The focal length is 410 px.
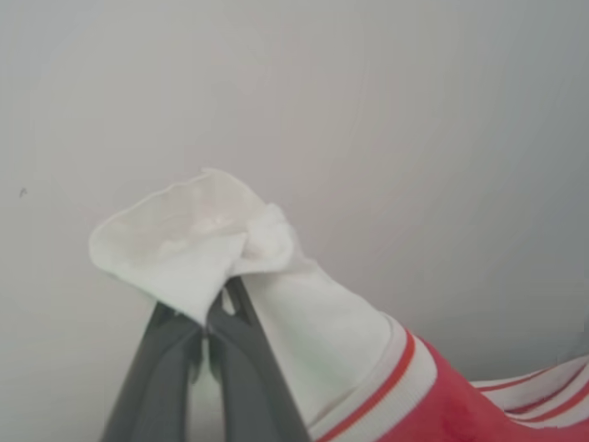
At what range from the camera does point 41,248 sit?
32.0 cm

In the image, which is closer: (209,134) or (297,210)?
(209,134)

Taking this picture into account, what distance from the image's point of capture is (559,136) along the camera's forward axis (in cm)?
44.3

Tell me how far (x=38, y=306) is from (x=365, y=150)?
33.2 centimetres

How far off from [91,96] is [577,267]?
0.588m

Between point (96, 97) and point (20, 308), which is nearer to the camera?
point (96, 97)

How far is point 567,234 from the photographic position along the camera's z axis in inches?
20.91

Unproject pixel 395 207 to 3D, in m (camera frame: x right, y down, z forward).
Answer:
(0.094, -0.014, 0.424)

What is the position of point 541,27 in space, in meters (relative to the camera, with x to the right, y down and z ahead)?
(0.201, -0.160, 0.367)

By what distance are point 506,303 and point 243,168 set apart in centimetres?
39.7

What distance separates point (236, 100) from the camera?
31.2 centimetres

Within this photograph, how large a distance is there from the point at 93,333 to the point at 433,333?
15.83 inches

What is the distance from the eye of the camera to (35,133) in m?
0.271

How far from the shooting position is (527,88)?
1.308 feet

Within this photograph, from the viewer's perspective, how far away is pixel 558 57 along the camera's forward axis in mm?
391

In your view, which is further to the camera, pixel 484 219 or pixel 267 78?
pixel 484 219

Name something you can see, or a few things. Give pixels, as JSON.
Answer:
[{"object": "striped collar", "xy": [576, 380]}, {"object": "white sleeve", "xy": [194, 238]}]

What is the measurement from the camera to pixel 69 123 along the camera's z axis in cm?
27.6
